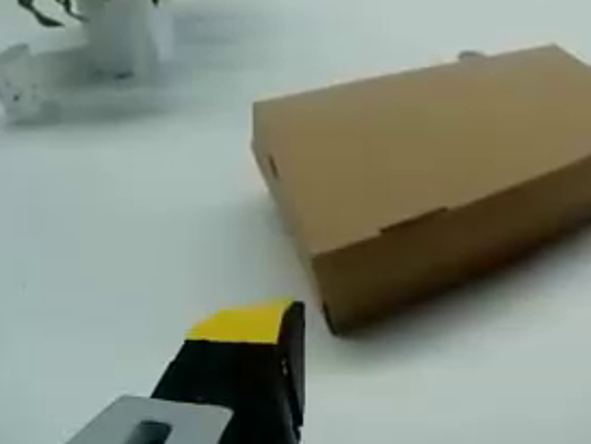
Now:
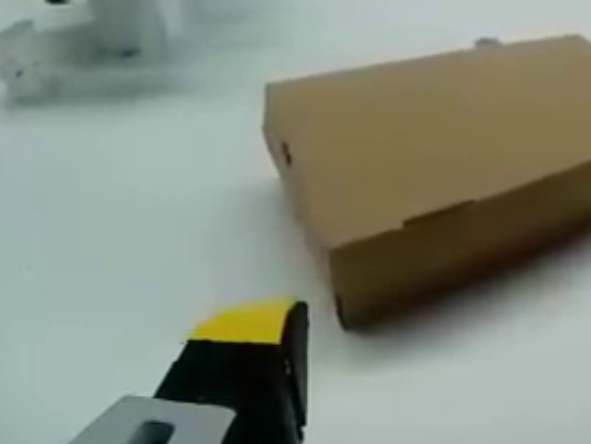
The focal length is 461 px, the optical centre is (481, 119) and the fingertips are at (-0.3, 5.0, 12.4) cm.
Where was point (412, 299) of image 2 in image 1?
[401, 304]
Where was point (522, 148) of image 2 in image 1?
[498, 157]
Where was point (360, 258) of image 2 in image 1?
[341, 267]
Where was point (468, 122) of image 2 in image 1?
[446, 134]
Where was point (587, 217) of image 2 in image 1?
[568, 221]
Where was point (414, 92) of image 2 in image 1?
[395, 107]
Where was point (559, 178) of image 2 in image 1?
[533, 185]
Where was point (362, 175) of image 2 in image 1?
[344, 188]
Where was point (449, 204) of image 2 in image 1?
[423, 212]
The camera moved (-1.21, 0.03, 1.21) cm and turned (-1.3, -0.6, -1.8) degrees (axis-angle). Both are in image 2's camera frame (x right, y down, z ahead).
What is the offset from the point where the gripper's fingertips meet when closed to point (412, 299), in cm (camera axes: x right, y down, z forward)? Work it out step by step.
Match in image 1: (401, 304)
Lens distortion: too large to triangulate
Depth: about 27.4 cm
Right of the camera: about -4.4 cm
Down from the camera: about 11.4 cm
Offset = (right, down, depth) - fingertips = (-4.4, 11.4, 27.4) - (-0.3, 5.0, 12.4) = (-4.1, 6.4, 15.0) cm
Between the fingers? no
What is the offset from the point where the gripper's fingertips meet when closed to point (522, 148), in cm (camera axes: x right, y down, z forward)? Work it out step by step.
Match in image 1: (498, 157)
Lens distortion: small
With the camera's turn undone = (498, 157) rotated by (1.3, 0.6, 1.8) degrees = (502, 147)
Disparity in x = 502 - 522 = -20 px
Pixels from centre = 502 - 481 = 21 px
Depth = (focal length * move right - pixels from centre * move ahead) / disparity = (461 * (-1.21) - 21 * 1.21) / (-20) = (-557.81 - 25.41) / (-20) = -583.22 / (-20) = 29.2 cm
Right of the camera = (x - centre x) * depth / focal length = (522 - 481) * 29.2 / 461 = 2.6 cm
Down from the camera = (y - centre y) * depth / focal length = (148 - 119) * 29.2 / 461 = 1.8 cm
Offset = (right, down, depth) - fingertips = (2.6, 1.8, 29.2) - (-0.3, 5.0, 12.4) = (2.9, -3.2, 16.8) cm
Between the fingers? no
